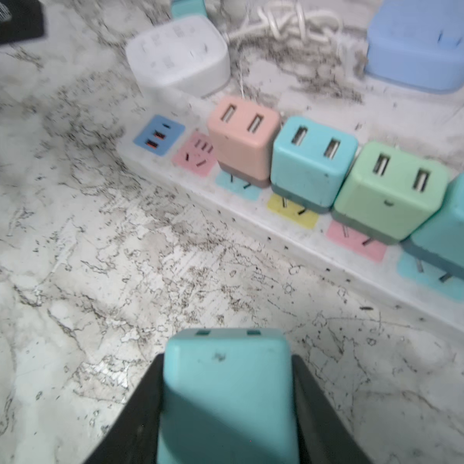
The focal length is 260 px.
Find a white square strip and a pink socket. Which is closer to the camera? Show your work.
White square strip: at (179, 52), depth ~ 27.7 cm
Pink socket: at (195, 155), depth ~ 21.3 cm
Compare the depths: 21.3 < 27.7
Closer to the camera: pink socket
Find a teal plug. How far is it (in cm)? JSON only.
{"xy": [224, 401], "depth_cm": 7.4}
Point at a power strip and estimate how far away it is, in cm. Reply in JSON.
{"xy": [313, 257], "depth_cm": 16.7}
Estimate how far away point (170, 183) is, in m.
0.213
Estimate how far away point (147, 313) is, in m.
0.191
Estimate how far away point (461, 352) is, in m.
0.156
